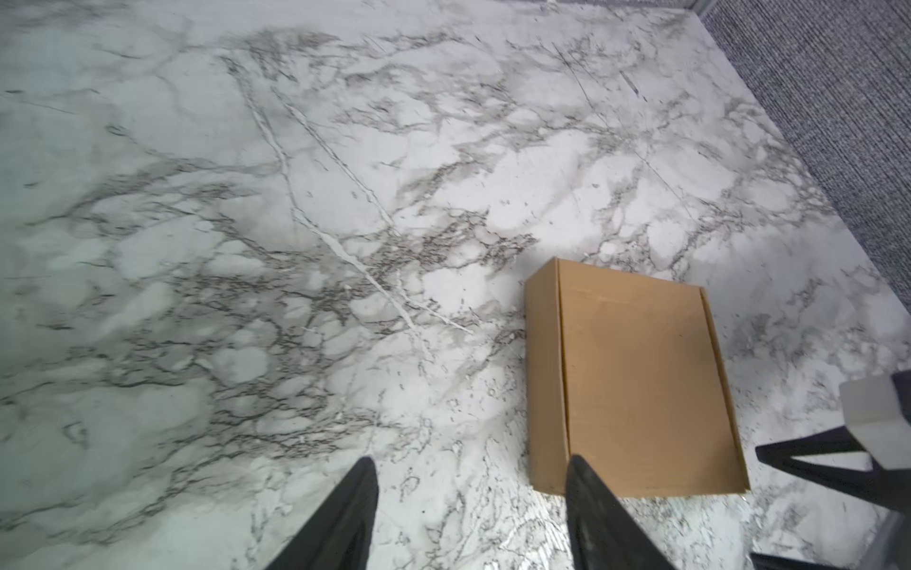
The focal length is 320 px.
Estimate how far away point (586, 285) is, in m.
0.237
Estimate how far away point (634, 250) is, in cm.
33.9
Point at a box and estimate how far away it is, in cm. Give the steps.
Pixel: (636, 379)
Opposite edges: (527, 380), (725, 375)
Apparent size = √((725 − 527)² + (380 − 375)²) = 198 px
True size ≈ 15.1 cm
Depth = focal length × true size ÷ apparent size = 320 × 15.1 ÷ 198 = 24.4 cm
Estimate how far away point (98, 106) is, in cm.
22.5
